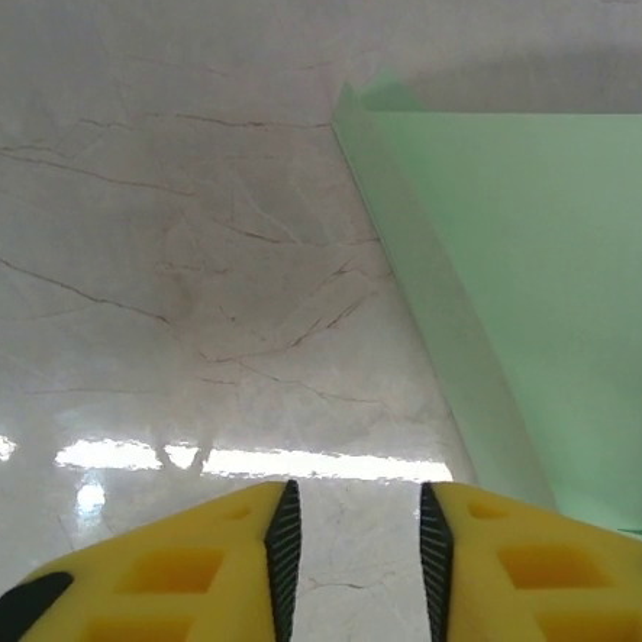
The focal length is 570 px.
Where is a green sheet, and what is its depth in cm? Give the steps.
Pixel: (554, 242)
Edges: (475, 466), (541, 115)
Apparent size = √((541 - 475)² + (466 - 115)²) = 357 px
Real size ≈ 8.7 cm
Distance from the camera = focal length · real size / apparent size = 570 · 8.7 / 357 = 13.9 cm
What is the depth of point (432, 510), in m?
0.084
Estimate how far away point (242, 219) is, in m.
0.120
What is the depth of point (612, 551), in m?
0.066
